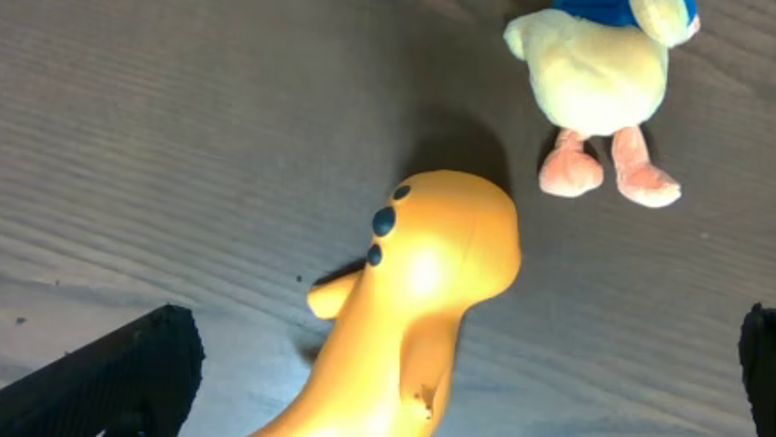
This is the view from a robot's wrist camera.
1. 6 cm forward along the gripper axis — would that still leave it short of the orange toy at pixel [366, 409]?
Yes.
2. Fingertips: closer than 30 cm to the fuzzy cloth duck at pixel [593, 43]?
Yes.
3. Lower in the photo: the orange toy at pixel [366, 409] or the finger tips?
The orange toy at pixel [366, 409].
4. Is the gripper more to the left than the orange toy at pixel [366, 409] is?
No.
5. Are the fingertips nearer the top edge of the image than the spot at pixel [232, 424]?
Yes.
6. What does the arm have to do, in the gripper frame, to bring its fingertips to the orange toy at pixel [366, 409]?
Left by 3.7 cm, down by 12.0 cm, forward by 8.1 cm.
